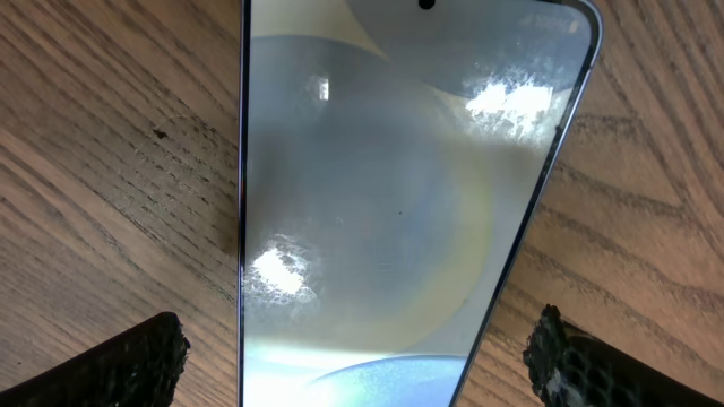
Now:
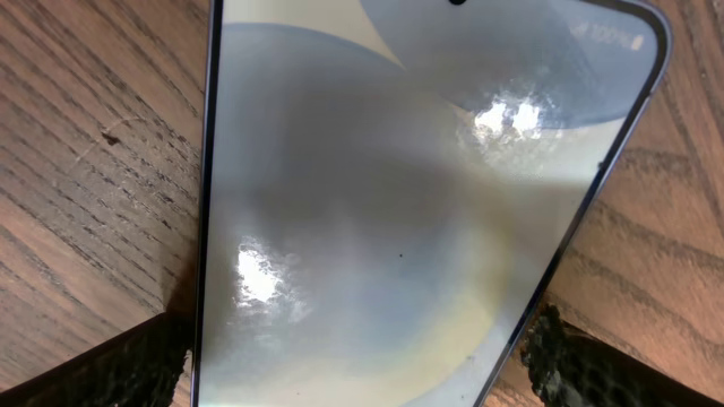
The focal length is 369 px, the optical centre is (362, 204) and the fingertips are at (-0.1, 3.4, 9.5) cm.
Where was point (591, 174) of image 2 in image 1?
[550, 137]
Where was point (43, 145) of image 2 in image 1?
[110, 142]
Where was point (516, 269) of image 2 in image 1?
[496, 221]
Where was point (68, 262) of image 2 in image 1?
[131, 235]
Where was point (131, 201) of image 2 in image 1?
[177, 183]
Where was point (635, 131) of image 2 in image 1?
[581, 100]
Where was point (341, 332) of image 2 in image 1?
[357, 285]
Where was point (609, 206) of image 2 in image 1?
[568, 165]
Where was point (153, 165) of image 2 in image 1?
[192, 153]
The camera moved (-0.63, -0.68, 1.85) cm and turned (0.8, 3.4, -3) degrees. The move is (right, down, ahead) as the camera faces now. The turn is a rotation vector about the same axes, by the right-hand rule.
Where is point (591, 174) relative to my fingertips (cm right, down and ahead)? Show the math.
Match in image 1: (550, 137)
Lens distortion: small
Without the rotation = (550, 137) rotated by (-0.8, -3.4, 3) degrees = (526, 153)
Disparity in x = 526 − 591 = -65 px
Pixels from centre = 526 − 362 = 164 px
Depth = (focal length × move right − pixels from centre × move ahead) / disparity = (369 × (-0.63) − 164 × 1.85) / (-65) = (-232.47 − 303.4) / (-65) = -535.87 / (-65) = 8.2 cm
Right of the camera = (x − centre x) × depth / focal length = (591 − 362) × 8.2 / 369 = 5.1 cm
Down from the camera = (y − centre y) × depth / focal length = (174 − 204) × 8.2 / 369 = -0.7 cm
Offset = (right, down, depth) − fingertips = (5.1, -0.7, 8.2) − (-0.1, 3.4, 9.5) = (5.2, -4.1, -1.3) cm
If I closed now, would that point be between the fingertips? no
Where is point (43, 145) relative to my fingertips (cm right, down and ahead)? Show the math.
Match in image 1: (110, 142)
Lens distortion: small
Without the rotation = (110, 142) rotated by (-0.8, -3.4, 3) degrees = (81, 130)
Disparity in x = 81 − 43 = 38 px
Pixels from centre = 81 − 362 = -281 px
Depth = (focal length × move right − pixels from centre × move ahead) / disparity = (369 × (-0.63) − (-281) × 1.85) / 38 = (-232.47 − (-519.85)) / 38 = 287.38 / 38 = 7.6 cm
Right of the camera = (x − centre x) × depth / focal length = (43 − 362) × 7.6 / 369 = -6.6 cm
Down from the camera = (y − centre y) × depth / focal length = (145 − 204) × 7.6 / 369 = -1.2 cm
Offset = (right, down, depth) − fingertips = (-6.6, -1.2, 7.6) − (-0.1, 3.4, 9.5) = (-6.5, -4.6, -1.9) cm
If I closed now, would that point be between the fingertips? no
